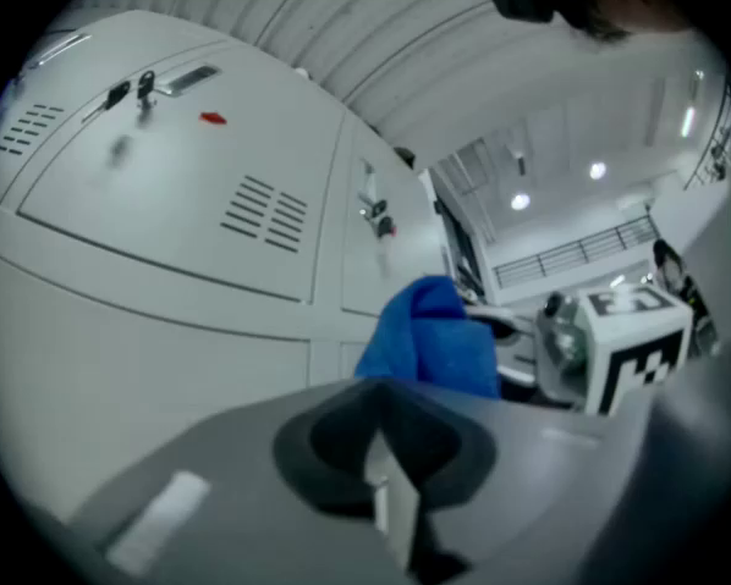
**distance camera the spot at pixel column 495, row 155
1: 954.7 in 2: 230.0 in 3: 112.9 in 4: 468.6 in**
3

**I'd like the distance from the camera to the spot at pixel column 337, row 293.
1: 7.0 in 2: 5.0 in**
1

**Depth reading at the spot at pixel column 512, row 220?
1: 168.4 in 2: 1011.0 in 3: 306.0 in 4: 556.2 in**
1

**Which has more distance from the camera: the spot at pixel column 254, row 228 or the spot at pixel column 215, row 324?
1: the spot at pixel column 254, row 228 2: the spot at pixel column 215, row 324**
1

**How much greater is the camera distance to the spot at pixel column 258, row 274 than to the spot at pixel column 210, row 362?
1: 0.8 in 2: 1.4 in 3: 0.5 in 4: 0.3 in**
2

